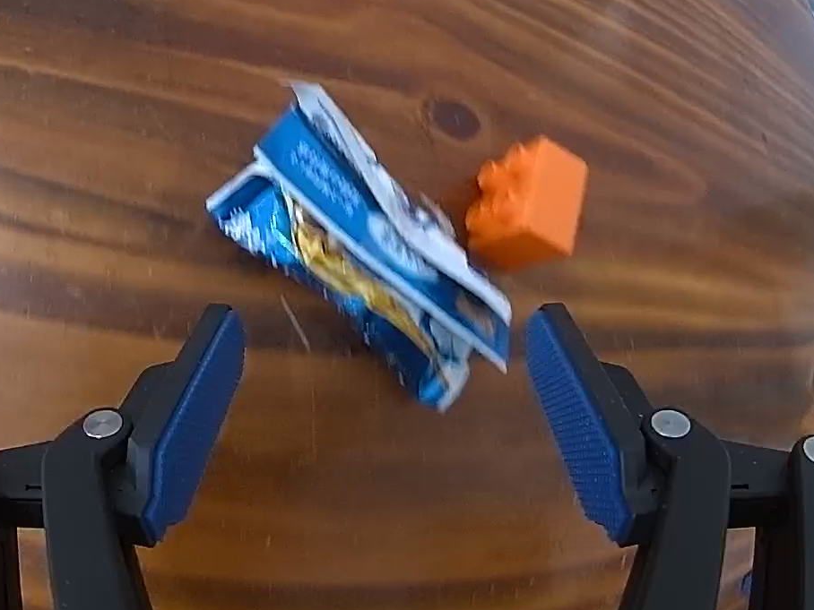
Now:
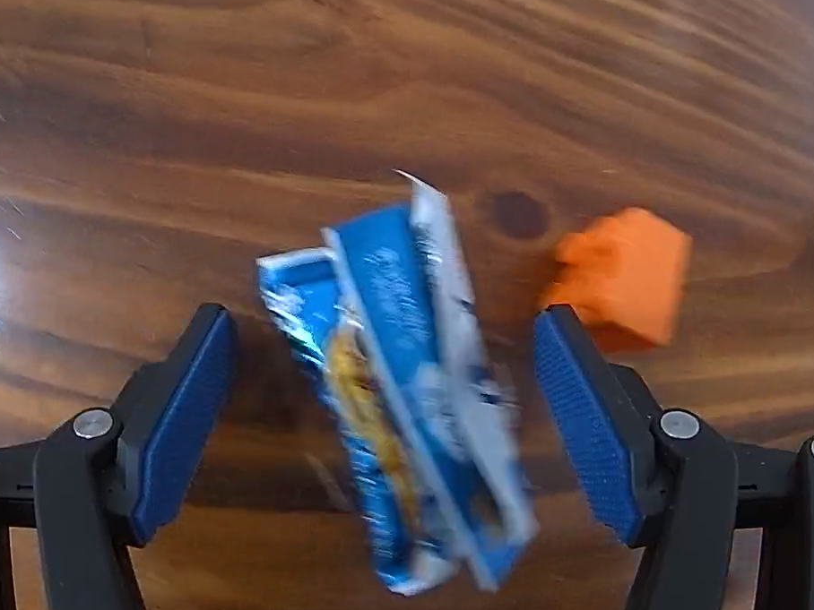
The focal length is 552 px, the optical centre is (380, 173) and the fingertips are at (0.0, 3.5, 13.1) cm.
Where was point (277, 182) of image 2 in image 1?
[264, 73]
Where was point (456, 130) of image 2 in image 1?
[409, 47]
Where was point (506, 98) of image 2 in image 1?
[450, 30]
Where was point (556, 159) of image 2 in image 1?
[488, 80]
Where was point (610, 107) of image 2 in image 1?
[540, 48]
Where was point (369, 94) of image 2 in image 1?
[341, 13]
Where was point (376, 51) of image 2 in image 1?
out of view
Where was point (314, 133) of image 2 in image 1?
[295, 38]
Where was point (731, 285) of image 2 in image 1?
[636, 206]
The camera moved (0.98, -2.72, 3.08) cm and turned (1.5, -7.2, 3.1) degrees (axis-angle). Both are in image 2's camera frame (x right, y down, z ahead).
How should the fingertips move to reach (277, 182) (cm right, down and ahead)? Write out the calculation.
Match in image 1: (264, 73)
Lens distortion: small
Corrected for the turn = (264, 73) rotated by (-1.5, 7.2, -3.1) degrees = (331, 94)
Disparity in y = 94 - 182 = -88 px
Pixels from centre = 94 - 173 = -79 px
Depth = (focal length * move down - pixels from centre * move ahead) / disparity = (552 * (-2.72) - (-79) * 3.08) / (-88) = (-1501.44 - (-243.32)) / (-88) = -1258.12 / (-88) = 14.3 cm
Right of the camera = (x - centre x) * depth / focal length = (277 - 380) * 14.3 / 552 = -2.7 cm
Down from the camera = (y - centre y) * depth / focal length = (182 - 173) * 14.3 / 552 = 0.2 cm
Offset = (right, down, depth) - fingertips = (-2.7, 0.2, 14.3) - (0.0, 3.5, 13.1) = (-2.7, -3.3, 1.2) cm
Between the fingers? no
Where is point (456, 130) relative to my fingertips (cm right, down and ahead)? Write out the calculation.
Match in image 1: (409, 47)
Lens distortion: small
Corrected for the turn = (409, 47) rotated by (-1.5, 7.2, -3.1) degrees = (472, 57)
Disparity in y = 57 - 130 = -73 px
Pixels from centre = 57 - 173 = -116 px
Depth = (focal length * move down - pixels from centre * move ahead) / disparity = (552 * (-2.72) - (-116) * 3.08) / (-73) = (-1501.44 - (-357.28)) / (-73) = -1144.16 / (-73) = 15.7 cm
Right of the camera = (x - centre x) * depth / focal length = (456 - 380) * 15.7 / 552 = 2.2 cm
Down from the camera = (y - centre y) * depth / focal length = (130 - 173) * 15.7 / 552 = -1.2 cm
Offset = (right, down, depth) - fingertips = (2.2, -1.2, 15.7) - (0.0, 3.5, 13.1) = (2.2, -4.7, 2.6) cm
Between the fingers? no
